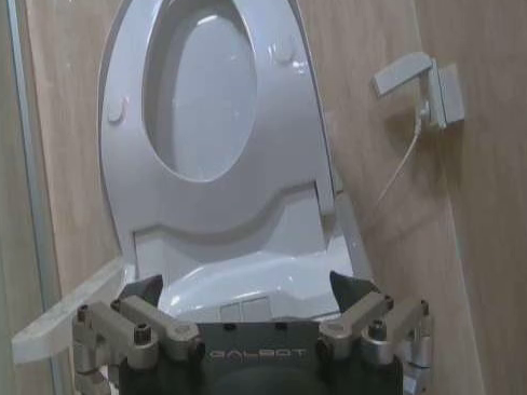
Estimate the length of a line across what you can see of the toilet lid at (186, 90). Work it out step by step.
Physical size ≈ 36.3 cm
Edge pixels: (100, 110), (310, 62)
Size in the image = sqrt((310 - 100)^2 + (110 - 62)^2) = 215 px
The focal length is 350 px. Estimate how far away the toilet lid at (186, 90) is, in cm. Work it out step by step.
Distance from the camera = focal length * physical size / size in the image = 350 * 36.3 / 215 = 59.1 cm
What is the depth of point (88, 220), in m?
0.951
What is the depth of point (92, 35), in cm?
99.6
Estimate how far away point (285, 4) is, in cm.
56.4
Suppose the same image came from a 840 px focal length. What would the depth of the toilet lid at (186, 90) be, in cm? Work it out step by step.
Distance from the camera = focal length * physical size / size in the image = 840 * 36.3 / 215 = 141.8 cm
